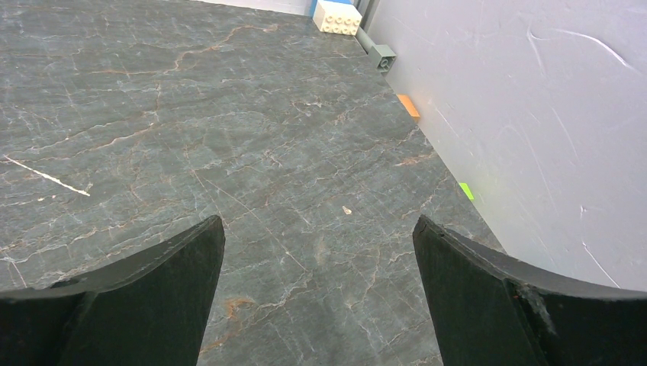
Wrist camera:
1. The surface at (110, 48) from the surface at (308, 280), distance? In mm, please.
Estimated: 320 millimeters.
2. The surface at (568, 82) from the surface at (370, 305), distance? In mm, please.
Estimated: 269 millimeters.
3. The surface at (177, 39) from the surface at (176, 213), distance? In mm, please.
Estimated: 248 millimeters.
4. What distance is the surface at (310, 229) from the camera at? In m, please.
Around 0.271 meters.
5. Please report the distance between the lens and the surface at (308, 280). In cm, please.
Depth: 24.2 centimeters.
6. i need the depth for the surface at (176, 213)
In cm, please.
24.6 centimeters from the camera.
